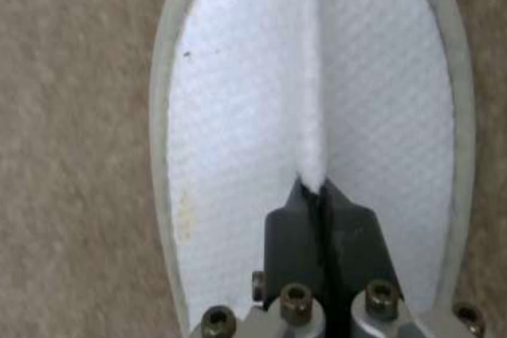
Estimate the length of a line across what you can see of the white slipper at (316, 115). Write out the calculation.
Real size ~ 12.3 cm
Edge pixels: (149, 128), (473, 104)
Size in the image = sqrt((473 - 149)**2 + (128 - 104)**2) = 325 px
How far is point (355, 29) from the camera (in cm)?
13.1
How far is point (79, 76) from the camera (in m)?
0.16
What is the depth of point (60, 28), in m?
0.16
